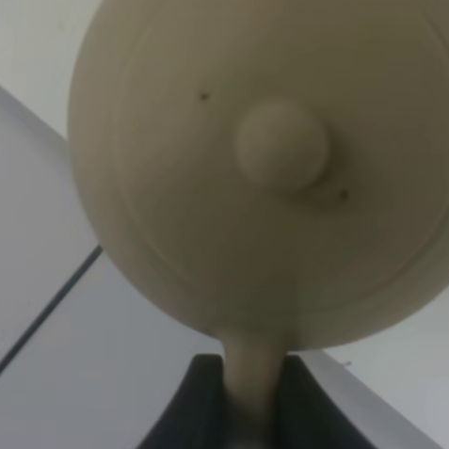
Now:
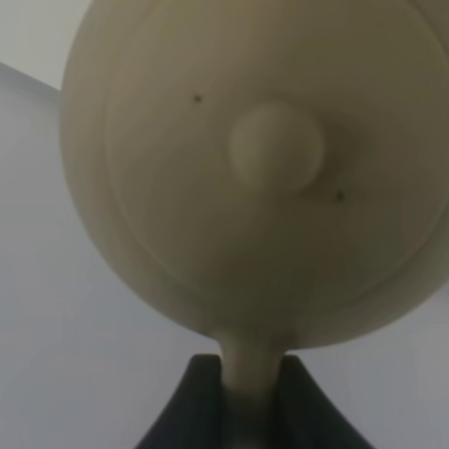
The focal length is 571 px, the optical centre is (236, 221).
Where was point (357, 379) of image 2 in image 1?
[123, 352]
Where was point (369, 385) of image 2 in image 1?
[134, 360]
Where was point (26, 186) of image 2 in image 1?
out of view
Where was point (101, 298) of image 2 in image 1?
out of view
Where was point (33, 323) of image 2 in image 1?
out of view
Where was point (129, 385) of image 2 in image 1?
out of view
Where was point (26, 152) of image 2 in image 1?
out of view
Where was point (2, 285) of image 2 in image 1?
out of view
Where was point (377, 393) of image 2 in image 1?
[140, 369]
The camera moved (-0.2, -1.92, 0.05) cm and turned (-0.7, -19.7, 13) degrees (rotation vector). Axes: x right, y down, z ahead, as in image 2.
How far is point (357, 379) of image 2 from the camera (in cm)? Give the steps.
Match in image 1: (123, 352)
Lens distortion: small
With the camera's turn undone = (123, 352) rotated by (0.7, 19.7, -13) degrees = (351, 344)
Shift in y = 344 − 379 = -35 px
Pixels from centre = 344 − 221 = 123 px
Depth = (focal length × move down − pixels from centre × move ahead) / shift = (571 × (-1.92) − 123 × 0.05) / (-35) = (-1096.32 − 6.15) / (-35) = -1102.47 / (-35) = 31.5 cm
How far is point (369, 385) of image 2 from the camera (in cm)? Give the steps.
Match in image 1: (134, 360)
Lens distortion: small
With the camera's turn undone = (134, 360) rotated by (0.7, 19.7, -13) degrees = (364, 351)
Shift in y = 351 − 385 = -34 px
Pixels from centre = 351 − 221 = 130 px
Depth = (focal length × move down − pixels from centre × move ahead) / shift = (571 × (-1.92) − 130 × 0.05) / (-34) = (-1096.32 − 6.5) / (-34) = -1102.82 / (-34) = 32.4 cm
